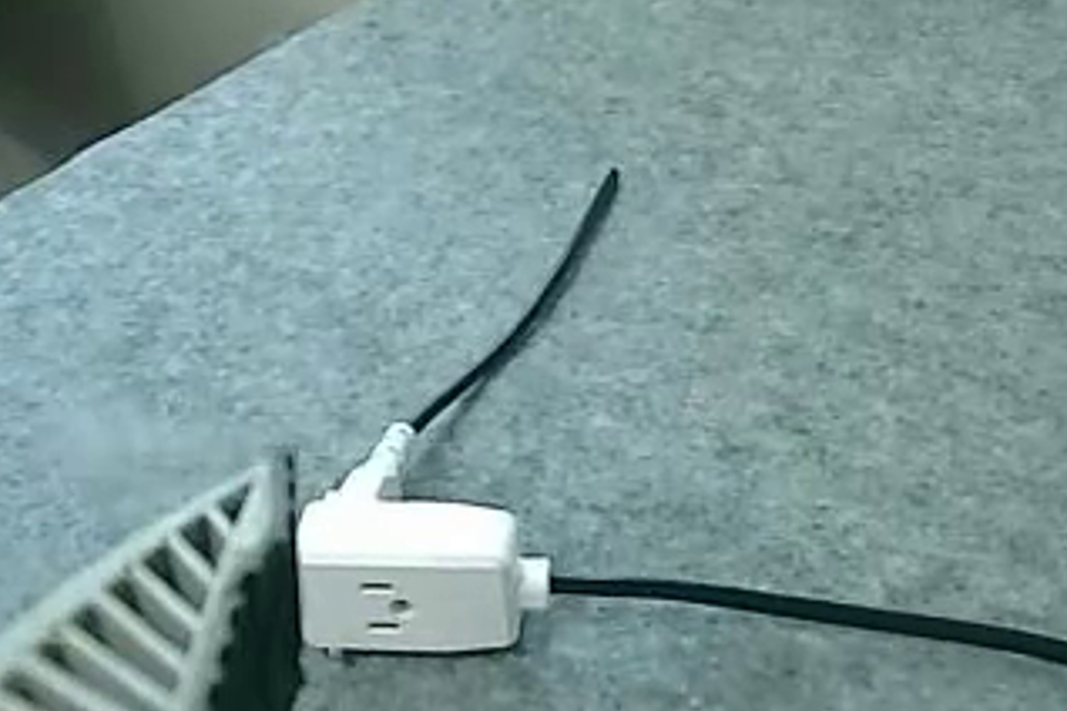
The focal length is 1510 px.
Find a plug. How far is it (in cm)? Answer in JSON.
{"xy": [400, 578], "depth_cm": 32.1}
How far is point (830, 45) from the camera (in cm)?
50.9
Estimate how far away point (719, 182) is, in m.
0.460
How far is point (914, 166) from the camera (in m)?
0.451
